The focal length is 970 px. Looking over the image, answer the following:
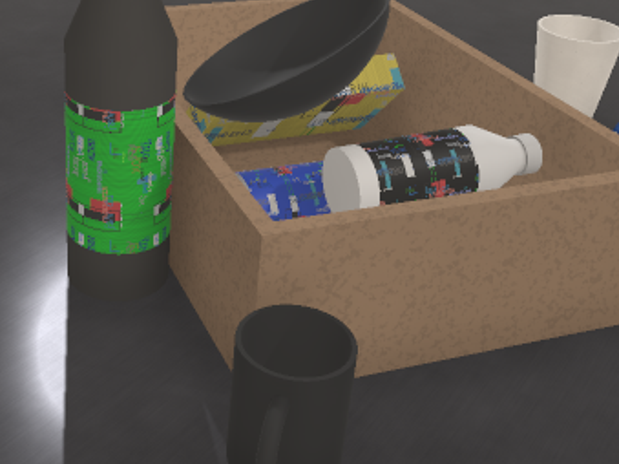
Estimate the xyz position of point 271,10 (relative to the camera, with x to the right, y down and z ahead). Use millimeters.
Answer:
(-36, -214, 927)

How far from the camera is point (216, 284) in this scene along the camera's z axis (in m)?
0.645

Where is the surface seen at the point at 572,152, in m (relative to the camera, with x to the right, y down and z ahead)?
(0.192, -0.061, 0.755)

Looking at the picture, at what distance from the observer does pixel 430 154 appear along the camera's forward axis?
0.697 metres

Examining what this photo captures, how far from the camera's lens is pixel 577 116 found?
752 mm

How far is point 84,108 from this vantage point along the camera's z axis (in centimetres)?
61.7

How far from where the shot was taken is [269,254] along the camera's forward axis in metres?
0.570

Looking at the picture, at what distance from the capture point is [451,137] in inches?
28.02

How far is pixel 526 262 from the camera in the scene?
0.666m

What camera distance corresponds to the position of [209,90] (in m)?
0.801

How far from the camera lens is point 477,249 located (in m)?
0.641

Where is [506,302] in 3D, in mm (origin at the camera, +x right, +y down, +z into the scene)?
(128, 45, 678)
